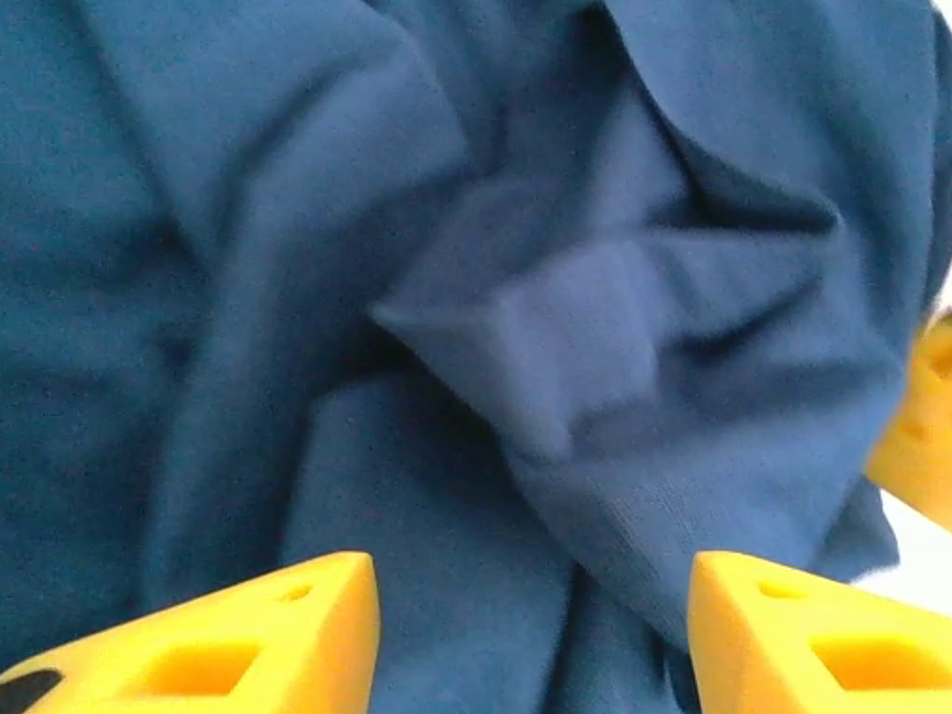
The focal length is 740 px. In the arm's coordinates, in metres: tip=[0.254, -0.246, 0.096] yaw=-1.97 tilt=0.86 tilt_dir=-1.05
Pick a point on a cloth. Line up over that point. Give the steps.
Cloth: at (469, 222)
Spot straight below the gripper: (334, 542)
Error right in the picture ~ 0.021 m
Error up in the picture ~ 0.066 m
Picture right, in the arm's axes = (cos(yaw), sin(yaw)) = (cos(-1.97), sin(-1.97)) = (-0.389, -0.921)
Picture up, in the arm's axes = (-sin(yaw), cos(yaw)) = (0.921, -0.389)
Move = error right * picture right + error up * picture up = 0.021 * (-0.389, -0.921) + 0.066 * (0.921, -0.389) = (0.053, -0.045) m
Goal = tip + move = (0.254, -0.246) + (0.053, -0.045) = (0.307, -0.291) m
Distance to move = sqrt(0.053**2 + (-0.045)**2) = 0.070 m
Lined up before the move (within 0.02 m)? 0.070 >= 0.02, so no
